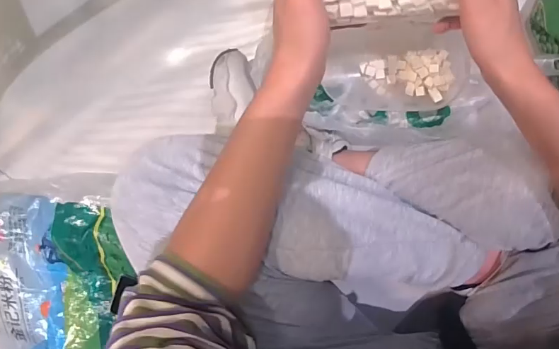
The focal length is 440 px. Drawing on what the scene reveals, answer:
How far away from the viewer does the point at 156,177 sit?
1.327 feet

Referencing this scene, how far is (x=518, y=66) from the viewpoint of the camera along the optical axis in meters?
0.28

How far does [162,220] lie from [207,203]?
0.07 m

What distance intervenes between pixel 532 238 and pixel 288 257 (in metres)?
0.24

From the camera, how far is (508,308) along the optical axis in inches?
15.79

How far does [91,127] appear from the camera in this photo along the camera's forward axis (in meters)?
0.66

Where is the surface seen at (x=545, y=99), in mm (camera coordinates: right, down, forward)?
(199, -52, 279)

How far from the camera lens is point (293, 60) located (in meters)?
0.33

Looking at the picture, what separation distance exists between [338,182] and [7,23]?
2.255ft

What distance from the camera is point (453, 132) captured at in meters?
0.49

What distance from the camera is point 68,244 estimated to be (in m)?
0.60

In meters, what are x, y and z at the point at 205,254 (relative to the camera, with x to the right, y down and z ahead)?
(-0.064, 0.070, 0.367)

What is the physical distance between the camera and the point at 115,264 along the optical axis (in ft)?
2.01

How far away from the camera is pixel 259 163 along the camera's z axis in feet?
1.17

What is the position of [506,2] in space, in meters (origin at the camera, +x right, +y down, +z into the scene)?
(0.172, -0.129, 0.280)
